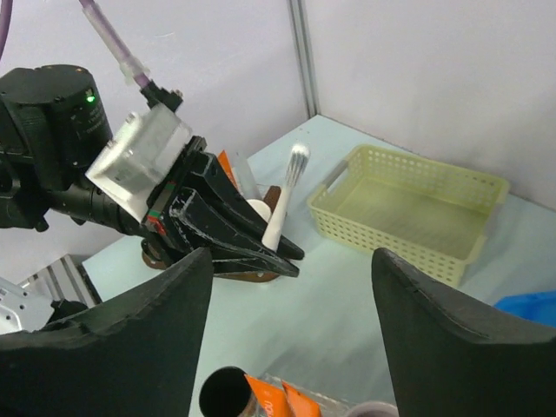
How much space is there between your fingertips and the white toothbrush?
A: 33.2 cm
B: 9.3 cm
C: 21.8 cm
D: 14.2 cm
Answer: D
